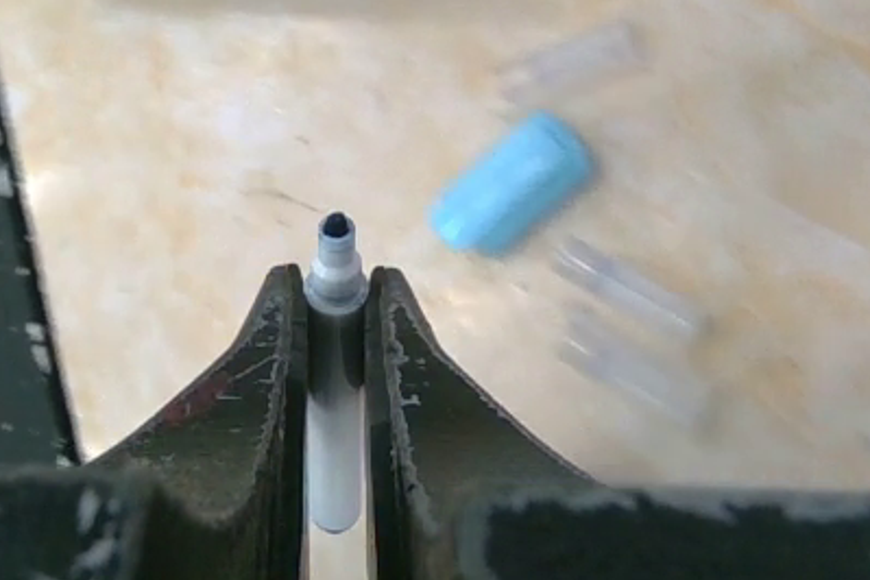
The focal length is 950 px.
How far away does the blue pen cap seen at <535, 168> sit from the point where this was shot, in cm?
25.4 cm.

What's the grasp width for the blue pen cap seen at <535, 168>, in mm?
23 mm.

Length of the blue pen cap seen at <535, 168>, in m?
0.045 m.

